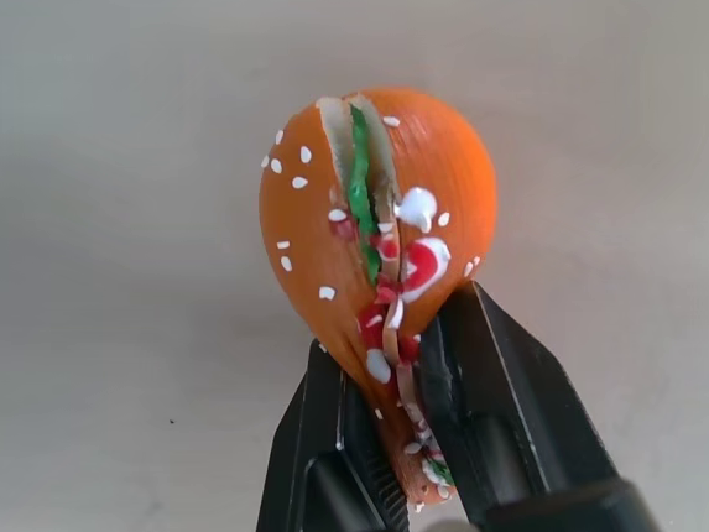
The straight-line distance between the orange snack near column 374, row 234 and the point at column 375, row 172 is 9 millimetres.
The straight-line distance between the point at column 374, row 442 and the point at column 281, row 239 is 34 millimetres.
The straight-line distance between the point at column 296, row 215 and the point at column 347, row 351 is 21 millimetres.
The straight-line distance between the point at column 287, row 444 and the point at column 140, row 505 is 91 millimetres.
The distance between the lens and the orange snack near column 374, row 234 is 70 millimetres.
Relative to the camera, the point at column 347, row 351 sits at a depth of 73 millimetres.
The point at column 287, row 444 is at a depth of 68 millimetres.
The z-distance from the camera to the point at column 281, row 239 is 73 millimetres.
